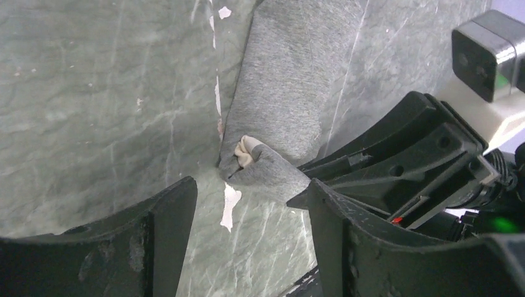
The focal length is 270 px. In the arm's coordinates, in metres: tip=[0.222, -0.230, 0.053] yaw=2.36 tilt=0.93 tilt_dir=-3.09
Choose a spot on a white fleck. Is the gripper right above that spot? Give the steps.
White fleck: at (232, 194)
Going straight down, the gripper lands at: (210, 163)
Gap right in the image ≈ 0.018 m
Gap up in the image ≈ -0.028 m
Image right, in the arm's axes = (cos(yaw), sin(yaw)) = (cos(2.36), sin(2.36)) = (-0.710, 0.704)
Image up, in the arm's axes = (-sin(yaw), cos(yaw)) = (-0.704, -0.710)
Move = gap right × image right + gap up × image up = 0.018 × (-0.710, 0.704) + (-0.028) × (-0.704, -0.710) = (0.007, 0.033) m
Target = tip + move = (0.222, -0.230) + (0.007, 0.033) = (0.229, -0.197) m
Length of the move = √(0.007² + 0.033²) = 0.034 m
Lined up (within 0.02 m)? 0.034 ≥ 0.02, so no
